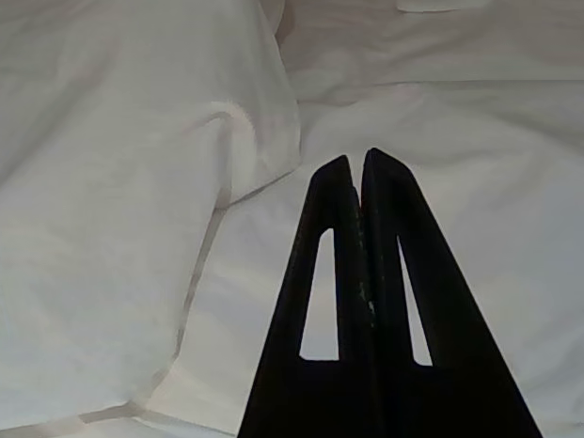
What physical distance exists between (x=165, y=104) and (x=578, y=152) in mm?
263

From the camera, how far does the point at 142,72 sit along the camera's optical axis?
344 mm

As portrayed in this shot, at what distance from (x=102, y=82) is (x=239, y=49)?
81 millimetres

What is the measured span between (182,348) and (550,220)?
245 mm

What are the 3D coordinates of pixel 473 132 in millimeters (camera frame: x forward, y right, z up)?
(425, 128, 60)

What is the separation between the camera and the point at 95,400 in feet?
1.212

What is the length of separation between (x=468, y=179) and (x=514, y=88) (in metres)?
0.090

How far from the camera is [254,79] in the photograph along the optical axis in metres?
0.373

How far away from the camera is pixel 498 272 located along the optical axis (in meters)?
0.382

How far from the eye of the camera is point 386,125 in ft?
1.465

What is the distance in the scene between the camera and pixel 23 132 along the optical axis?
0.361 meters

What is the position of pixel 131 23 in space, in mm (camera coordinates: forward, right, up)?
(346, -91, 112)

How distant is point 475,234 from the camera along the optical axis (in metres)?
0.394

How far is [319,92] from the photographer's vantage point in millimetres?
480

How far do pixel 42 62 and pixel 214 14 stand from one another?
0.107 meters

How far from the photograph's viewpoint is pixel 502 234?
39.0cm

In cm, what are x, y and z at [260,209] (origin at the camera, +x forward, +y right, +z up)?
(41.9, -2.1, 0.7)

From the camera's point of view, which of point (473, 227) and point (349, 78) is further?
point (349, 78)

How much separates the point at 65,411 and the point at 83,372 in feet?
0.083

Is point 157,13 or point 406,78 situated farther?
point 406,78

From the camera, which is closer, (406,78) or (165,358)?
(165,358)
